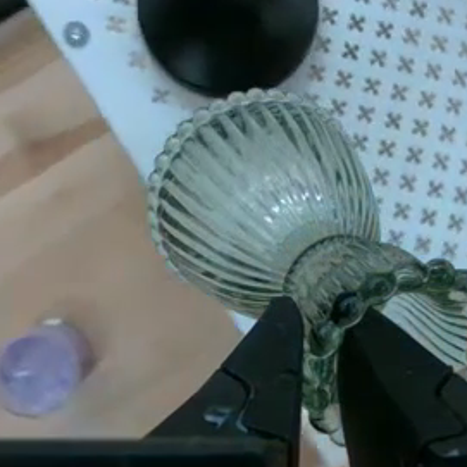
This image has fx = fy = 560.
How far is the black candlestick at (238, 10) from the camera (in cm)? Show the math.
True size ≈ 6.9 cm
Edges: (138, 10), (317, 10)
Apparent size = 317 - 138 = 179 px
Distance from the camera = focal length * true size / apparent size = 560 * 6.9 / 179 = 21.6 cm
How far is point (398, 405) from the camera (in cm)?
6.5
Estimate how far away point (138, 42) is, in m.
0.22
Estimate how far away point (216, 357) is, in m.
0.38
